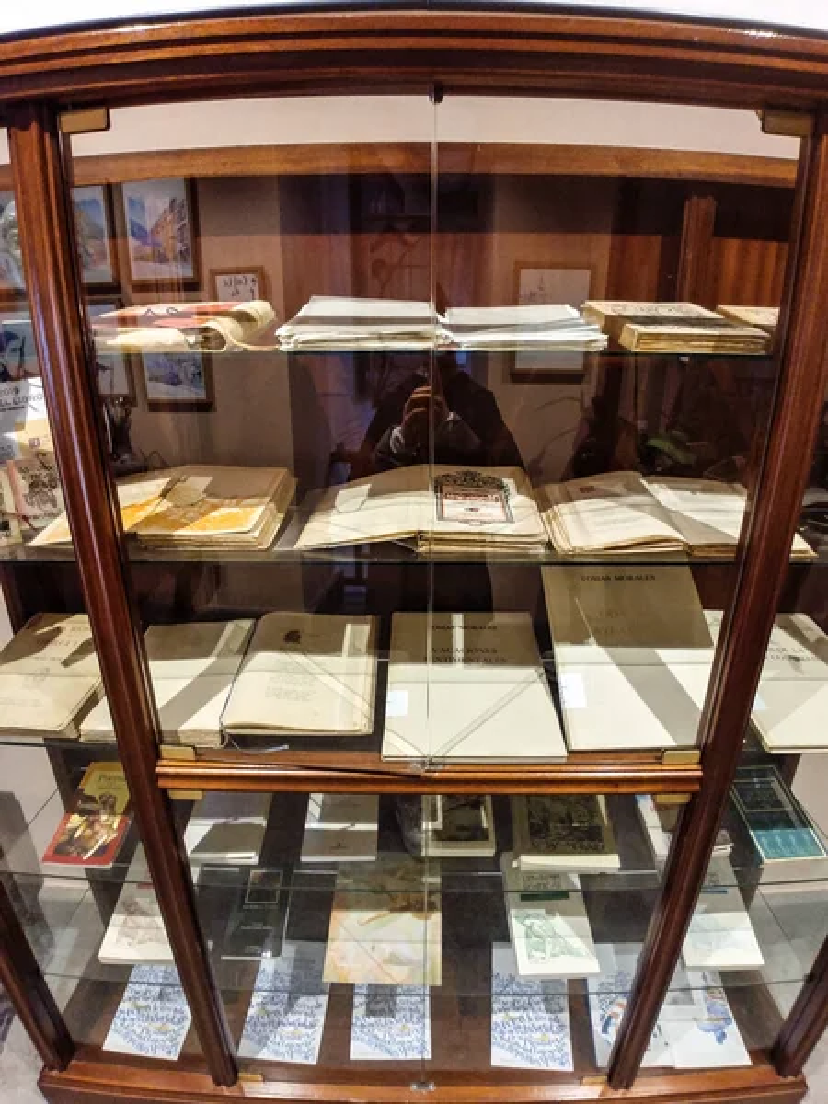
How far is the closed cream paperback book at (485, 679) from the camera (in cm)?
101.0
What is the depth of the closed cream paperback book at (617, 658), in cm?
102.9
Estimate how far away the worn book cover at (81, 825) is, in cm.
117.2
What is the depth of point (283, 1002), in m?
1.271
